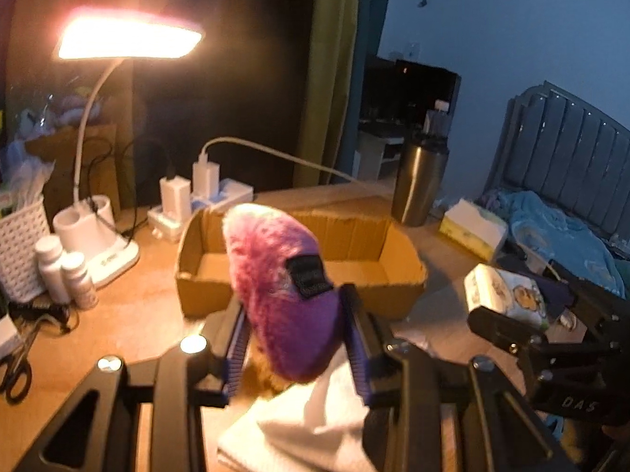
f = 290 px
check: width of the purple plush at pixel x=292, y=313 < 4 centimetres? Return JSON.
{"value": true}

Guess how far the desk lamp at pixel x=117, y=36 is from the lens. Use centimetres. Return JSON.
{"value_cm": 15.3}

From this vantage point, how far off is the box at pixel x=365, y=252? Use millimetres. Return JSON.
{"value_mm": 396}

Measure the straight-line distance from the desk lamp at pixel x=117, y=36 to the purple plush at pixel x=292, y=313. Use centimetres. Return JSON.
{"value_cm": 22.3}

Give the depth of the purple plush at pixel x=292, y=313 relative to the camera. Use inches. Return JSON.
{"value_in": 3.5}

